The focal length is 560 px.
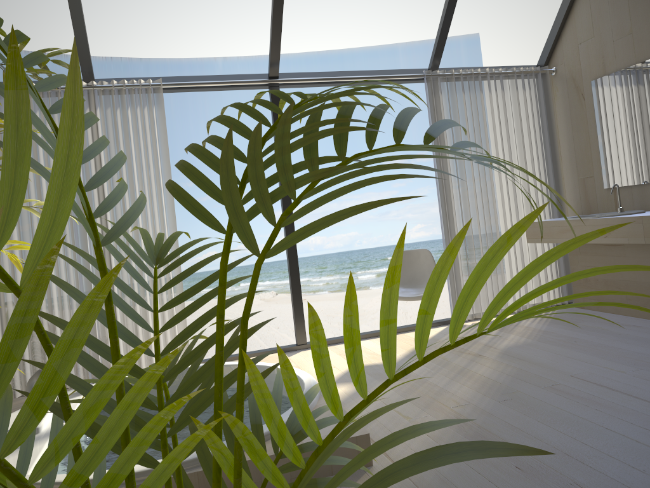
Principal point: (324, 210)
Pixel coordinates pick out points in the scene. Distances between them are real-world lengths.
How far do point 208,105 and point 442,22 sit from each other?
35.4 feet

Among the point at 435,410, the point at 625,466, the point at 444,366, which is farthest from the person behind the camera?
the point at 444,366

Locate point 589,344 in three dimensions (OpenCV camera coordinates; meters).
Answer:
(1.68, 0.85, 3.56)

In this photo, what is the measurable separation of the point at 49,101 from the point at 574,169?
415 centimetres

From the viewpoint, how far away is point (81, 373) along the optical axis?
12.5ft

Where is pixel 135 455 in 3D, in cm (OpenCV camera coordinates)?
(-15, 20, 45)

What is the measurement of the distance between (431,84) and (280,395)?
408 centimetres

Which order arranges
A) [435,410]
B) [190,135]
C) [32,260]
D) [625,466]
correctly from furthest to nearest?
[190,135], [435,410], [625,466], [32,260]

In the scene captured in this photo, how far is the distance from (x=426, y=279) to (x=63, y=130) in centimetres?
398

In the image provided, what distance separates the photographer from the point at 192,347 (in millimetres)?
838

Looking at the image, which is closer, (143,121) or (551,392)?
(551,392)

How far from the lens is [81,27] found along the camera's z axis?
372 cm

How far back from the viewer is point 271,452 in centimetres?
208

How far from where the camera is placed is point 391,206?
49.0ft

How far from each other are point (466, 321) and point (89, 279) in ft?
14.2

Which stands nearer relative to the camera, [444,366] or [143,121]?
[444,366]

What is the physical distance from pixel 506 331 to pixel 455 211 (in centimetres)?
104

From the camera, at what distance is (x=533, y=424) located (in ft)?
7.84

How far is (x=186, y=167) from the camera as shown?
0.71 m

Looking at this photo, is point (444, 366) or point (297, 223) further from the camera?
point (297, 223)

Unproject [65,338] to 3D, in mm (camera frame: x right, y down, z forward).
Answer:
(-172, 85, 371)

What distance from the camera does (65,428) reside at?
405 mm

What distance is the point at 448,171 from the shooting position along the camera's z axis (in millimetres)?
4613
